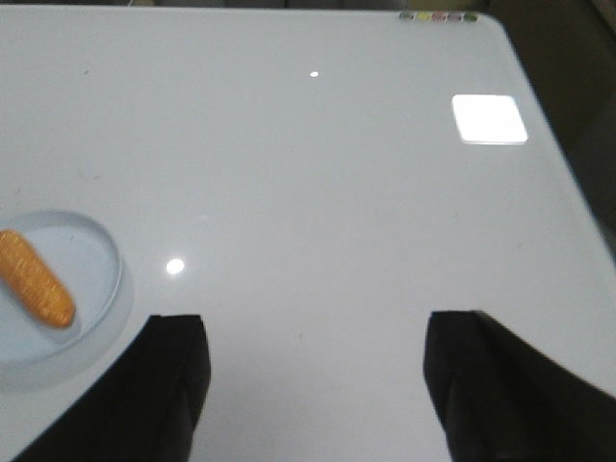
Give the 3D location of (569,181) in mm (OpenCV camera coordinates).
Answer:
(340, -49, 616)

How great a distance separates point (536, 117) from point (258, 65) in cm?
41.7

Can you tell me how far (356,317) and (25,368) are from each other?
32.7 centimetres

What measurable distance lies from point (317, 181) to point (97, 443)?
53.9 centimetres

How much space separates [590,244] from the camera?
0.56 meters

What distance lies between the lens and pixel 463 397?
87 millimetres

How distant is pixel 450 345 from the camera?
9.9cm

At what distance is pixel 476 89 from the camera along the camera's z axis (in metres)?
0.72

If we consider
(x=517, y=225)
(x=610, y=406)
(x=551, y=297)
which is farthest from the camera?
(x=517, y=225)

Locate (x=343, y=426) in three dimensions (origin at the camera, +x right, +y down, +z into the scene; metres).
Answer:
(0.035, 0.189, 0.436)

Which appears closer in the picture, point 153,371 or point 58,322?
point 153,371

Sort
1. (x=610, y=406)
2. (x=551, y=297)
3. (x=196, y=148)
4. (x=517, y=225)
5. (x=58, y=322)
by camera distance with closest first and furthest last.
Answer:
(x=610, y=406)
(x=58, y=322)
(x=551, y=297)
(x=517, y=225)
(x=196, y=148)

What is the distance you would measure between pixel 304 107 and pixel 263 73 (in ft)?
0.32

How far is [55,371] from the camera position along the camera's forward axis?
1.502 feet

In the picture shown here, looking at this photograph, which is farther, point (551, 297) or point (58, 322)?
point (551, 297)

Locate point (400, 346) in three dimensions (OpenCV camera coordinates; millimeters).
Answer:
(97, 128, 482)

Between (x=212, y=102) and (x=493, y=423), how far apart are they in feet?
2.16

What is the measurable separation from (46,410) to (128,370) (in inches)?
16.72

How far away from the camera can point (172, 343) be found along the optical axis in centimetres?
10.1

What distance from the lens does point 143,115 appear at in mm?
663

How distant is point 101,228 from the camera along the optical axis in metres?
0.54

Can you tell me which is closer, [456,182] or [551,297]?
[551,297]

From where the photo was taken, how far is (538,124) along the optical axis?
67.6 centimetres
